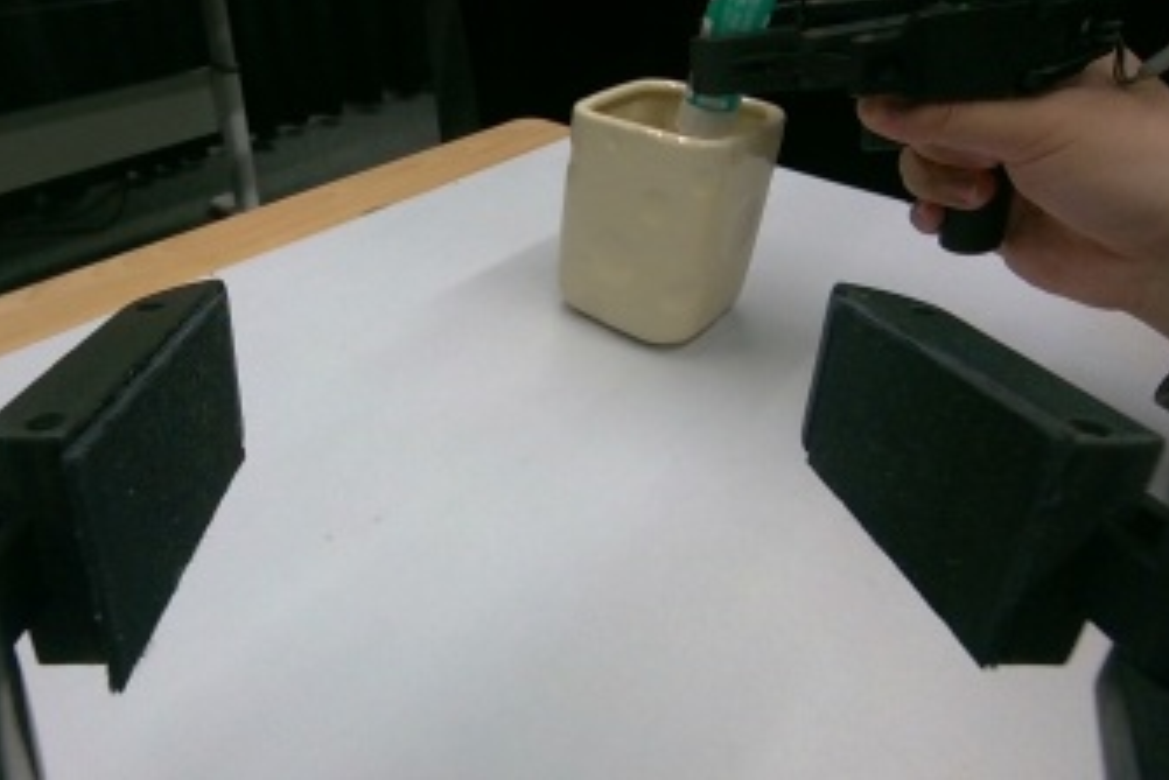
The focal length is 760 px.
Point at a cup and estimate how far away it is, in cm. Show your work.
Pixel: (666, 190)
Edges: (570, 192), (754, 232)
Apparent size = √((754 − 570)² + (232 − 192)²) = 188 px
Physical size ≈ 8.9 cm
Depth = focal length × physical size / apparent size = 760 × 8.9 / 188 = 36.0 cm
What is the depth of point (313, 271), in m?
0.446
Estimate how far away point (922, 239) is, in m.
0.474
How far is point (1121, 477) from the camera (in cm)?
7.1
